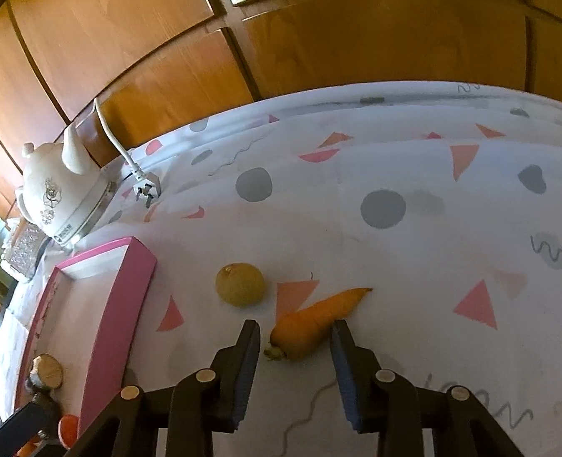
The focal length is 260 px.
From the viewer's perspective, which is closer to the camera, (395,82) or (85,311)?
(85,311)

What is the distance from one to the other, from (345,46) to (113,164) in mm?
426

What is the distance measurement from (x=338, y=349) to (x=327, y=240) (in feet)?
0.26

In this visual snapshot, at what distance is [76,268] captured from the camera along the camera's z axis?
0.22 metres

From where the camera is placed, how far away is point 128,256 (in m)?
0.17

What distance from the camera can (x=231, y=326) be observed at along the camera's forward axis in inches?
5.35

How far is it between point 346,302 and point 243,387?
6.9cm

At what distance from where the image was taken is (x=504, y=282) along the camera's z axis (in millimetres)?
100

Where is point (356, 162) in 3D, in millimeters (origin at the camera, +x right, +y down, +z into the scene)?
(53, -49, 176)

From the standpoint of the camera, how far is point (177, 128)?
0.33m

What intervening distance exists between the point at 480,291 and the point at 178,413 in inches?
5.77

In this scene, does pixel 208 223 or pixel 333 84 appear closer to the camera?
pixel 208 223

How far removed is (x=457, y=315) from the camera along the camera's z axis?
0.333 feet

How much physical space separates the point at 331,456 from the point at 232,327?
0.288 feet

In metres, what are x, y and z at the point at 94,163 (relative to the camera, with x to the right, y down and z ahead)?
(-0.314, -0.119, 0.339)

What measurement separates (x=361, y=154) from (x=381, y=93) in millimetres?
150

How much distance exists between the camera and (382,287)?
0.416 feet

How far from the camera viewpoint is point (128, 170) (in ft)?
1.23

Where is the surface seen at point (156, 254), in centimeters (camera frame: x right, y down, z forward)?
(-10.6, 2.0, 19.9)

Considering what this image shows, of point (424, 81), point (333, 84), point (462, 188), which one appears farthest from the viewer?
point (333, 84)

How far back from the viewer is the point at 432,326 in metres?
0.10

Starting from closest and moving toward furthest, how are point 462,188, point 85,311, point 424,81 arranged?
point 462,188 < point 85,311 < point 424,81

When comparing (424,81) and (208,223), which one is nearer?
(208,223)
